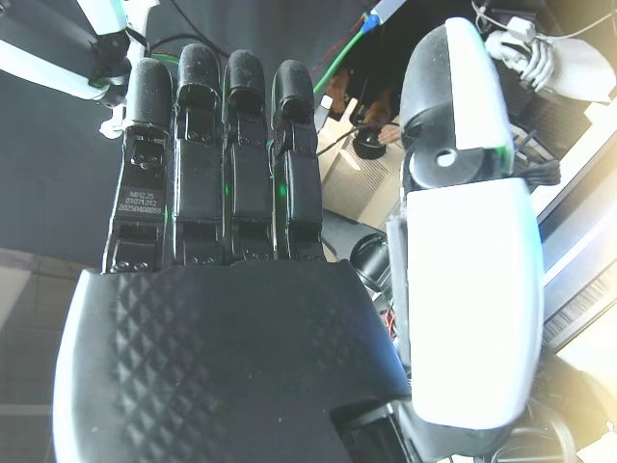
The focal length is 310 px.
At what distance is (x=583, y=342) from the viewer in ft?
1.06

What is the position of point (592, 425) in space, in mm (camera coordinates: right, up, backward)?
(293, -184, -298)

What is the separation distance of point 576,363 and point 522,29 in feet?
2.60

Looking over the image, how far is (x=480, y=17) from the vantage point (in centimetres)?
82.6

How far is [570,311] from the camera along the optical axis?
1.120 feet

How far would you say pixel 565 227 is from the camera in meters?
0.36

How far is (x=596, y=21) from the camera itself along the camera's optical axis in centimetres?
63.8

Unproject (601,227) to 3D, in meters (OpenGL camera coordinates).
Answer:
(0.332, 0.024, -0.333)

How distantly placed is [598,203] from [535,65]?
0.65 meters

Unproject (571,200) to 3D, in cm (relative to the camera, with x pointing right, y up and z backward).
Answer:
(32.0, 5.9, -36.2)

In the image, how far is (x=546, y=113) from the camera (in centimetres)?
136.5

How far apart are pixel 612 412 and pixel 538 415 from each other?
3.34 inches

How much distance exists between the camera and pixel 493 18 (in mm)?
767

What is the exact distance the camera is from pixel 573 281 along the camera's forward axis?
0.34 meters

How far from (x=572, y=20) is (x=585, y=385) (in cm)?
81.2

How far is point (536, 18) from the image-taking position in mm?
681
